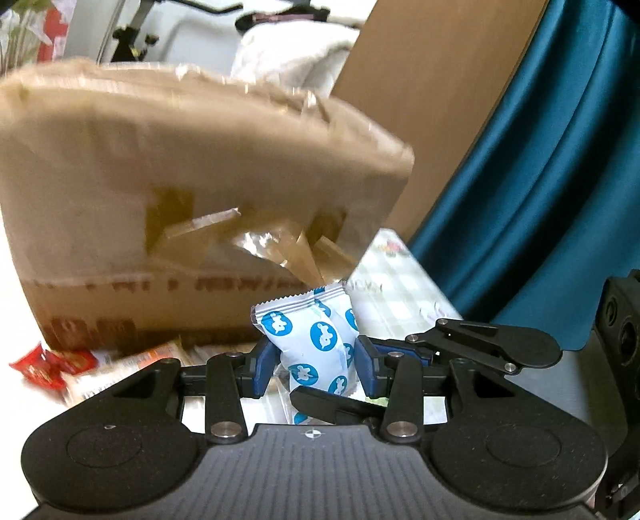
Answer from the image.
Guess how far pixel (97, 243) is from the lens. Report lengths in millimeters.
I'd say 159 mm.

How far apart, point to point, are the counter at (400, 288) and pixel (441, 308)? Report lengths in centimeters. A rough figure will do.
Close to 9 cm.

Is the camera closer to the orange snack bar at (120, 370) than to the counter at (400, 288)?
Yes.

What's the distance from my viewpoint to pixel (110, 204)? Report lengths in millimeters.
The camera is 146 mm from pixel (110, 204).

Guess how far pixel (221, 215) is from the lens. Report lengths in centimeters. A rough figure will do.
Pixel (221, 215) sits about 19 cm away.

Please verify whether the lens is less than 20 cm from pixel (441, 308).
No.

